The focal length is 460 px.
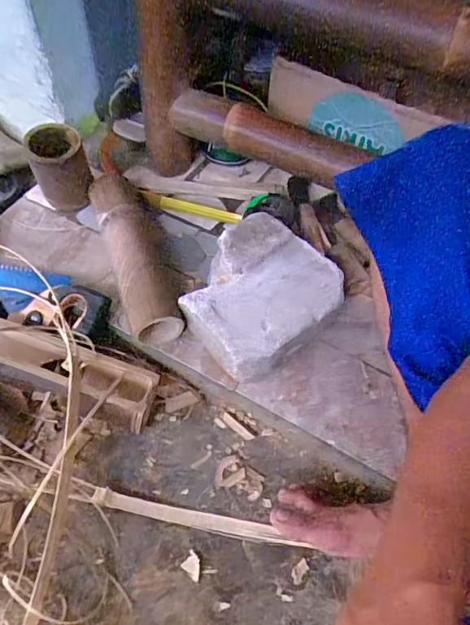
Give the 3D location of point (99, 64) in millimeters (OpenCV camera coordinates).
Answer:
(-223, -409, 764)

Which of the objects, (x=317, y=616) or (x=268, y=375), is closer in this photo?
(x=317, y=616)

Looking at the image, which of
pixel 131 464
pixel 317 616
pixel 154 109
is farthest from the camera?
pixel 154 109

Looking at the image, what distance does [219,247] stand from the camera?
681mm

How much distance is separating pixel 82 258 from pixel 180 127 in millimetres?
258

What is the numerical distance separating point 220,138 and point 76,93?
0.264 metres

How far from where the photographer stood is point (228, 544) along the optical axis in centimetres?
53.6

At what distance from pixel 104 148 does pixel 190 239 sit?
0.221 m

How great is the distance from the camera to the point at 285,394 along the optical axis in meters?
0.608

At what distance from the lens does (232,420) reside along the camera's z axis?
24.47 inches

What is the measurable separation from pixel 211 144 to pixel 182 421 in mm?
443

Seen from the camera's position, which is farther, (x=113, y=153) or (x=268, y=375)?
(x=113, y=153)

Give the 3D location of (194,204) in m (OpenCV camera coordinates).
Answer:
(-0.067, -0.179, 0.769)

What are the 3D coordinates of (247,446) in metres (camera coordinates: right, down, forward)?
(0.016, 0.175, 0.605)

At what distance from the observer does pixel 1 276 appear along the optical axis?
0.675 m

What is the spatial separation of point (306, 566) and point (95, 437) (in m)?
0.300

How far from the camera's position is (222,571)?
0.524 m

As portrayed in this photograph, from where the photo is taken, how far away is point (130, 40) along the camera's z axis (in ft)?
2.304

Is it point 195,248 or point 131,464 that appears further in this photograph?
point 195,248

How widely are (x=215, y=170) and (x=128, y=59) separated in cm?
21.7

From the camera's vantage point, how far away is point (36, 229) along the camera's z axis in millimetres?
753

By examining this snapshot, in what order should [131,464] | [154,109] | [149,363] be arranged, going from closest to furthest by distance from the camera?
1. [131,464]
2. [149,363]
3. [154,109]

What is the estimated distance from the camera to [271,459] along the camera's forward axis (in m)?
0.596
